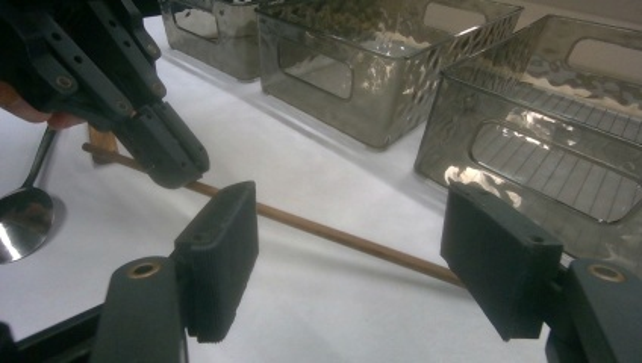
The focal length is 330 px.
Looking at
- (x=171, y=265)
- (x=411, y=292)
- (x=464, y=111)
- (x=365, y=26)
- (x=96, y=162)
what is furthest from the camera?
(x=365, y=26)

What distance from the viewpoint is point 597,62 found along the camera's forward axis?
1.113 feet

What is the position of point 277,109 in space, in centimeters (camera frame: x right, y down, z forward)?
(-4.0, -6.7, 30.9)

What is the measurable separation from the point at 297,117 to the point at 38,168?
194 millimetres

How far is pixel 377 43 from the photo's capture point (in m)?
0.46

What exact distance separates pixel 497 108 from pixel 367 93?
0.297 feet

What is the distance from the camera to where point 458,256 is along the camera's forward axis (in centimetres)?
9.3

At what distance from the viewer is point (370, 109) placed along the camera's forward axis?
24.6 cm

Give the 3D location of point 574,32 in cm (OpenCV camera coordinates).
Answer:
(26.4, -15.5, 33.9)

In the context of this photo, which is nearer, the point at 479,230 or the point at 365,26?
the point at 479,230

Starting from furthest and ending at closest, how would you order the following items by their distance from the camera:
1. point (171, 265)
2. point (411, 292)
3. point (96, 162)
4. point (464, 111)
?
point (96, 162) → point (464, 111) → point (411, 292) → point (171, 265)

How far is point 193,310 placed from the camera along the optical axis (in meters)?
0.07

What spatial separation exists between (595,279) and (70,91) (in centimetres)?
17.3

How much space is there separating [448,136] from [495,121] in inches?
1.23

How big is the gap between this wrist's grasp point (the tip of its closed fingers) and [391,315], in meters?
0.08

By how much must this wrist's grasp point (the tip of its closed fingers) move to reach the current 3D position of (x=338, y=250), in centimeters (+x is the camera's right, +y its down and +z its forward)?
(0.1, 3.3, 7.7)

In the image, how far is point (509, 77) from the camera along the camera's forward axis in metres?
0.34

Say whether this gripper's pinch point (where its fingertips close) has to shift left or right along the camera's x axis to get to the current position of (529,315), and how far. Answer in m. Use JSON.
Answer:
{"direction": "right", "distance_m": 0.037}

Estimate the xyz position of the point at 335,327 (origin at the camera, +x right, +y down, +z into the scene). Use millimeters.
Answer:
(7, 69, 154)

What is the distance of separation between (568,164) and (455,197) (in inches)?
9.19

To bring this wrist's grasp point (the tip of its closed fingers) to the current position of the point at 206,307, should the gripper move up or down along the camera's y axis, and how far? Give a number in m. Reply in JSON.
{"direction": "down", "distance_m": 0.020}

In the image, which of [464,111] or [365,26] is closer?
[464,111]

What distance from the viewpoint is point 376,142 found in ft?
0.85

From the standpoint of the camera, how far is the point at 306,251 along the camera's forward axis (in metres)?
0.19

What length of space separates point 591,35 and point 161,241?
43.4 centimetres

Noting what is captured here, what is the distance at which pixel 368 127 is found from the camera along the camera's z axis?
256 mm

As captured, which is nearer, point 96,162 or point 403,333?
point 403,333
